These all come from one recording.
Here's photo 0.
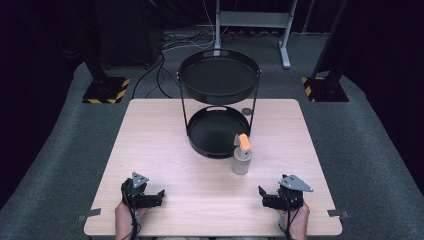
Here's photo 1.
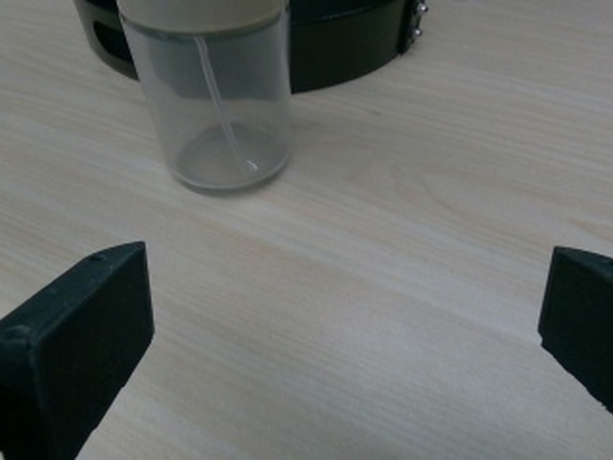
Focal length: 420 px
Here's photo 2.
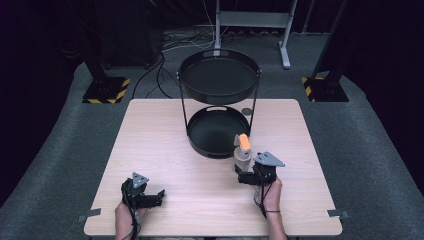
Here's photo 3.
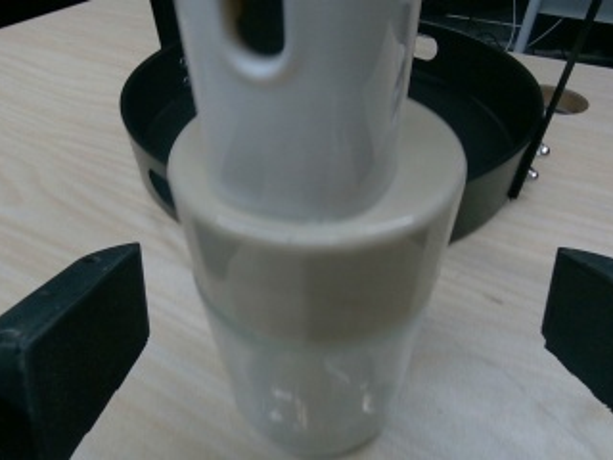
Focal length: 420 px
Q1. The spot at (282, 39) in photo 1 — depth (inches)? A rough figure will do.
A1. 6 inches

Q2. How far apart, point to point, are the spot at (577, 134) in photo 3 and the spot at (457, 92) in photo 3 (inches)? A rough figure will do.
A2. 4 inches

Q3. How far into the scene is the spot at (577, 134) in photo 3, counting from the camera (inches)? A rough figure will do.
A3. 11 inches

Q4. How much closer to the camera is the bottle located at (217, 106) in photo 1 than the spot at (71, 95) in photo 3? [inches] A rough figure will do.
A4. 7 inches

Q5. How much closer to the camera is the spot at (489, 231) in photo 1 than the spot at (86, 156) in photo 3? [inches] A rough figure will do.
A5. 3 inches

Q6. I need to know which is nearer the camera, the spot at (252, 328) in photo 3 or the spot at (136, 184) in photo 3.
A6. the spot at (252, 328) in photo 3

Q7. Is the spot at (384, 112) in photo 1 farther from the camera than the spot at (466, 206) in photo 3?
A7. yes

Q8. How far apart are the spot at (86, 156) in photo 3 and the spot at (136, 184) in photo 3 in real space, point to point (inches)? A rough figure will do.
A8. 2 inches

